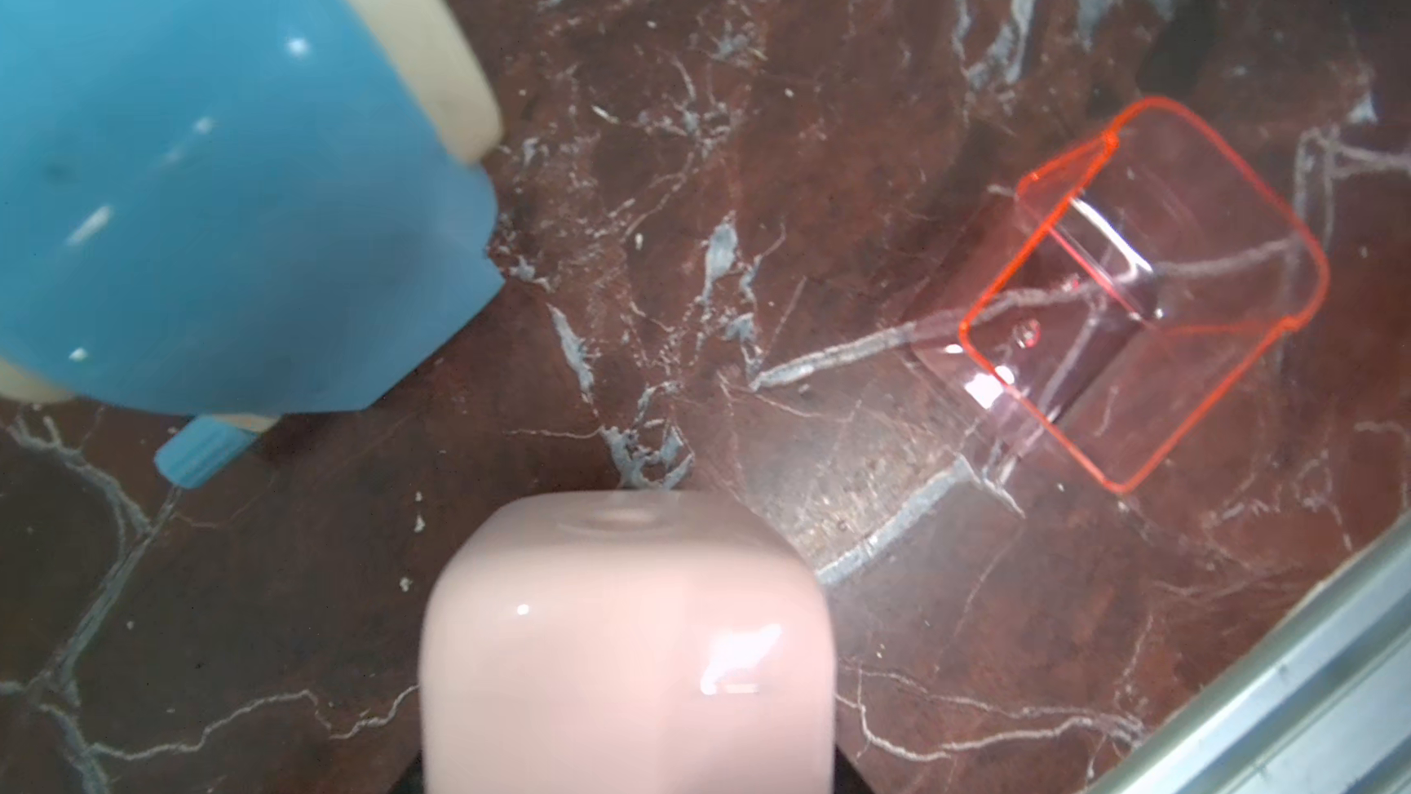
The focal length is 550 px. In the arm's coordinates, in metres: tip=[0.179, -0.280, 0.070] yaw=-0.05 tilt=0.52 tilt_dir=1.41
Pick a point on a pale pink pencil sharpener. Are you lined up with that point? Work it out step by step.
Pale pink pencil sharpener: pixel (625, 707)
Where the gripper would land: (629, 741)
Gap right in the image ~ -0.002 m
Gap up in the image ~ 0.017 m
Image right, in the arm's axes = (cos(yaw), sin(yaw)) = (cos(-0.05), sin(-0.05)) = (0.999, -0.050)
Image up, in the arm's axes = (-sin(yaw), cos(yaw)) = (0.050, 0.999)
Move = gap right * image right + gap up * image up = -0.002 * (0.999, -0.050) + 0.017 * (0.050, 0.999) = (-0.001, 0.017) m
Goal = tip + move = (0.179, -0.280) + (-0.001, 0.017) = (0.178, -0.263) m
Distance to move = sqrt((-0.001)**2 + 0.017**2) = 0.017 m
Lined up (within 0.02 m)? 0.017 < 0.02, so yes
